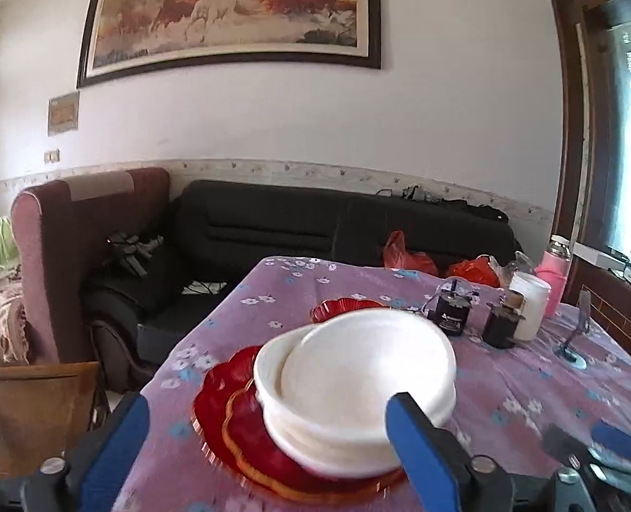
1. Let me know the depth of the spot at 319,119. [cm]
I'd say 169.2 centimeters.
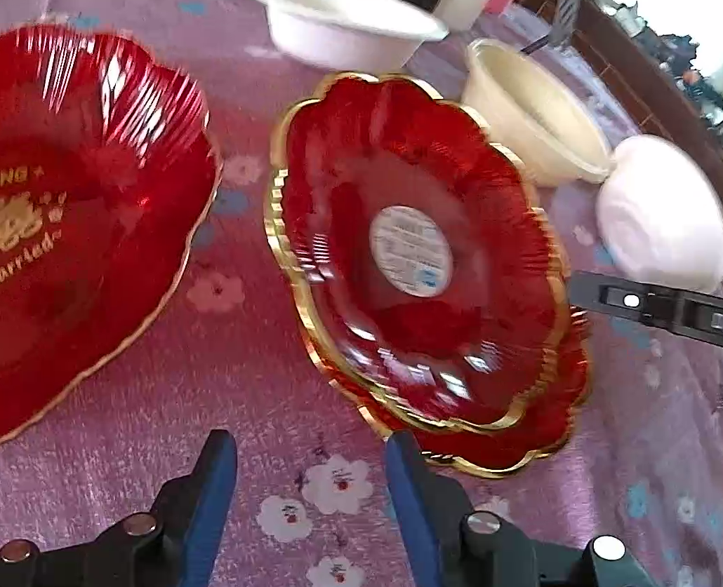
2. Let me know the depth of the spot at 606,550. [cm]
I'd say 6.1 centimeters.
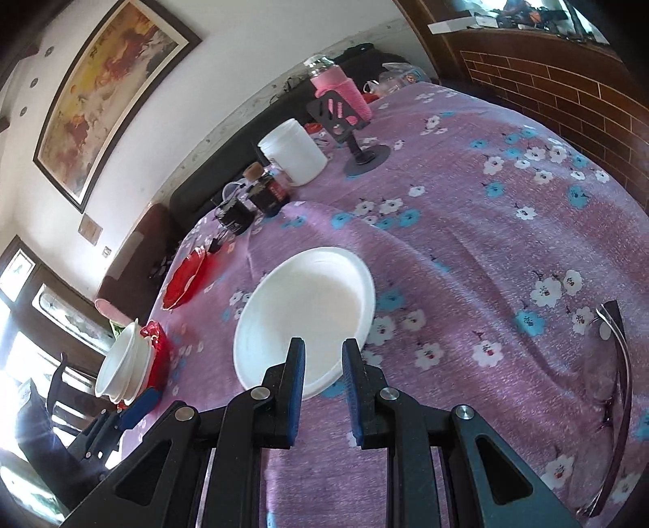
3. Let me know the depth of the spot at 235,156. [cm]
I'd say 134.5 centimeters.
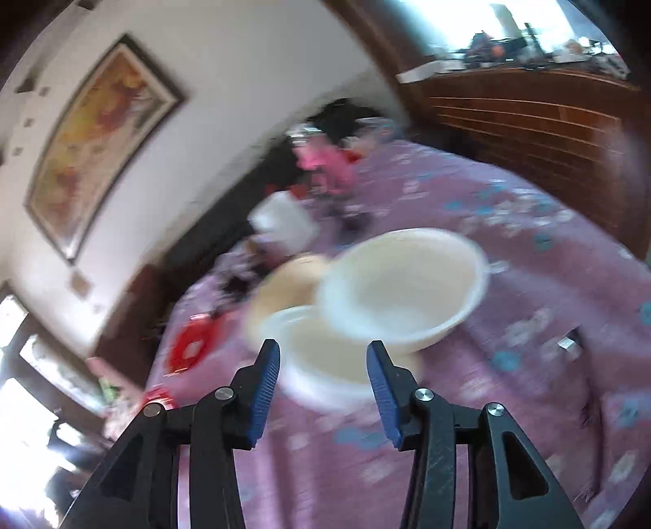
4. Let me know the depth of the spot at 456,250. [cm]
I'd say 21.1 centimeters.
